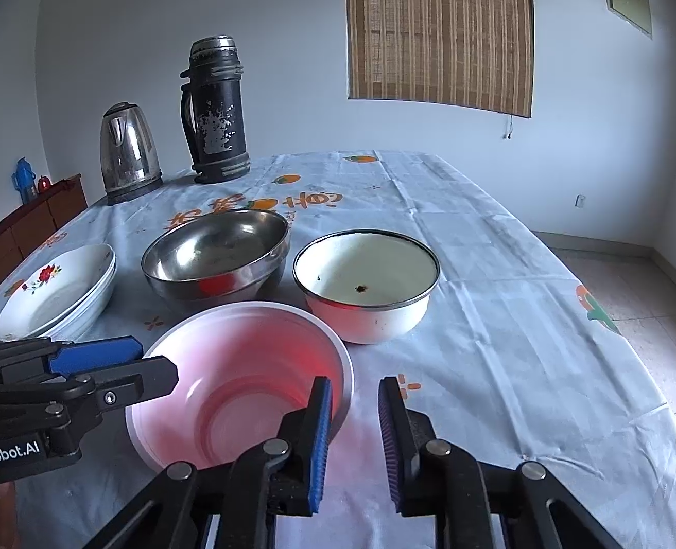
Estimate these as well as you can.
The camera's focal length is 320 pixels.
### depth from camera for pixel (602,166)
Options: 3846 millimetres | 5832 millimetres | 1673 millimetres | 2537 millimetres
1673 millimetres

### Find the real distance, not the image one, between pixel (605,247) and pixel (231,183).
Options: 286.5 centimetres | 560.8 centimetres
286.5 centimetres

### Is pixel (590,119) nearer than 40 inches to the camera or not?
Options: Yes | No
No

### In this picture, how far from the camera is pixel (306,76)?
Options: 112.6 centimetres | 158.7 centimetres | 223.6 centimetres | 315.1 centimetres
158.7 centimetres

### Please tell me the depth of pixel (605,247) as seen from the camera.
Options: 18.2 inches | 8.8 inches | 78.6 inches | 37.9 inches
78.6 inches

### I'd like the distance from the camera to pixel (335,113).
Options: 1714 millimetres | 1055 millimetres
1714 millimetres

